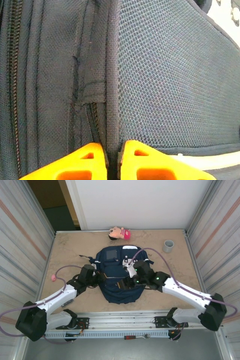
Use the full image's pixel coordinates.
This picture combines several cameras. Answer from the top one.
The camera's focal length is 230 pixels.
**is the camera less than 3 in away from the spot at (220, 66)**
no

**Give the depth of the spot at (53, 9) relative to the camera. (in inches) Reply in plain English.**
The spot at (53, 9) lies at roughly 4.5 in from the camera.

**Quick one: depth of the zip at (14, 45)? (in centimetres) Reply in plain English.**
The zip at (14, 45) appears at a camera distance of 11.2 cm.

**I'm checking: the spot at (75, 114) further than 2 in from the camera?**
yes

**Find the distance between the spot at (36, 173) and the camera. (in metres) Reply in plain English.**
The distance between the lens and the spot at (36, 173) is 0.070 m.

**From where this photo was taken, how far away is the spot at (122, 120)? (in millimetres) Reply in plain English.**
In camera coordinates, the spot at (122, 120) has a depth of 99 mm.

